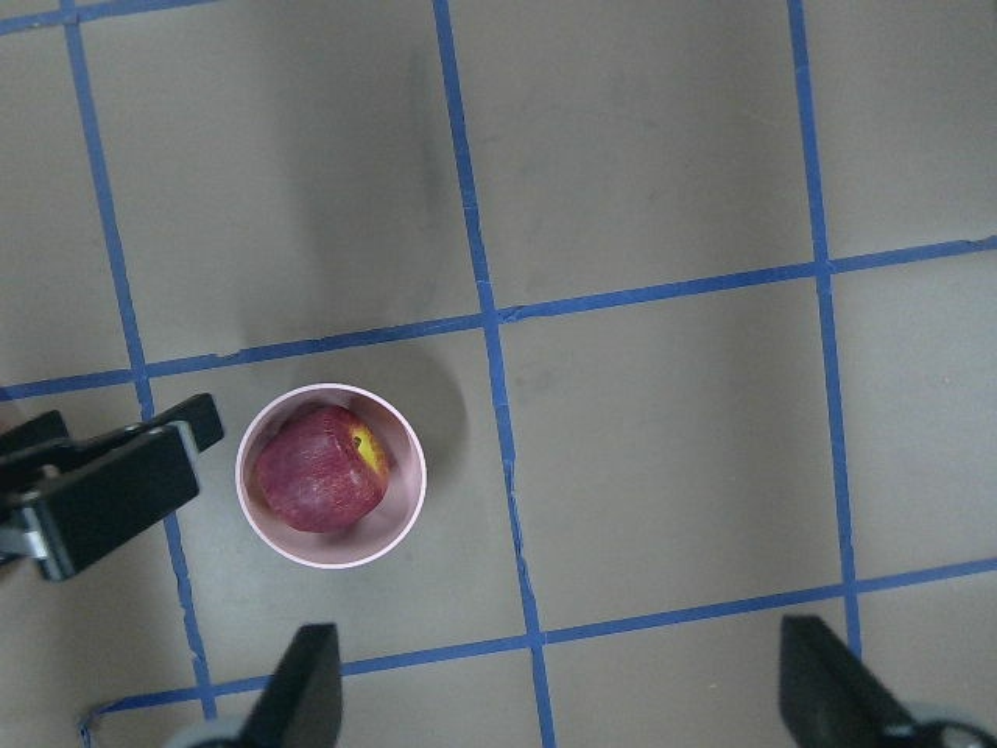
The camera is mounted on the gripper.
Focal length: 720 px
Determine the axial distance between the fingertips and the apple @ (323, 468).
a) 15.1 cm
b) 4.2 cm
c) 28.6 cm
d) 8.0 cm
c) 28.6 cm
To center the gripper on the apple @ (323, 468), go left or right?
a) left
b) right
a) left
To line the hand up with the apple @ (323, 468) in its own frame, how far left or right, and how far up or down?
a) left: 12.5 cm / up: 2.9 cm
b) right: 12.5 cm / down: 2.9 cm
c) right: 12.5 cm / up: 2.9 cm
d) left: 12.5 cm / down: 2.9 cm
d) left: 12.5 cm / down: 2.9 cm
